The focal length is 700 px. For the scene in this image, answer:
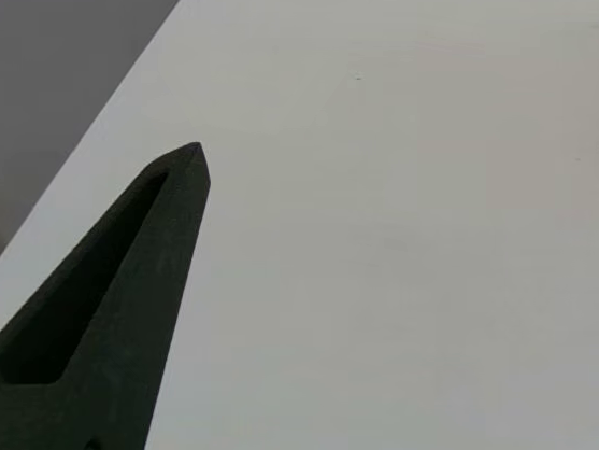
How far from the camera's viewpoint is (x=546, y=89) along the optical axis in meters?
0.487

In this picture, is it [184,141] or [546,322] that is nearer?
[546,322]

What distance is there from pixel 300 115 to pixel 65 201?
158mm

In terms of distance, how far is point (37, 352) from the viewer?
0.286ft

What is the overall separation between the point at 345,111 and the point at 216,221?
0.429 feet

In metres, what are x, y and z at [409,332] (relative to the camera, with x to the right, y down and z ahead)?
(0.056, 0.054, 0.347)

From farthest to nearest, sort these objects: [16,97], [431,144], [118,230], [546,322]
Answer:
[16,97] → [431,144] → [546,322] → [118,230]

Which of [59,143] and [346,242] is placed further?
[59,143]

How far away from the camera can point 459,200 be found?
0.411m

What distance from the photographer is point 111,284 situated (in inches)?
3.62

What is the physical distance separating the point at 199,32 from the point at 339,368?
348 millimetres

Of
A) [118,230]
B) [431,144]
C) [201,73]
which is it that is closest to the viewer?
[118,230]

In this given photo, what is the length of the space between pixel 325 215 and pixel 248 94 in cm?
14.4

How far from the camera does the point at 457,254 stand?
38.1cm

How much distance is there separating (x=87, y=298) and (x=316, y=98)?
1.387 ft

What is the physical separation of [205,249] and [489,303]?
0.525 ft

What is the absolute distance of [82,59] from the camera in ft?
2.666

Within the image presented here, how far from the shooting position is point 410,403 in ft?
1.044

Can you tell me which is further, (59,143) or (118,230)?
(59,143)

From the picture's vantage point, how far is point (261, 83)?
0.522 metres

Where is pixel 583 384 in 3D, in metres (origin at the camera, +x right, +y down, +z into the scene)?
(0.133, 0.076, 0.312)

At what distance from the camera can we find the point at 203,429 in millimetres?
323

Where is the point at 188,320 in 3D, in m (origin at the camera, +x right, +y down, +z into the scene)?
(-0.054, 0.048, 0.369)
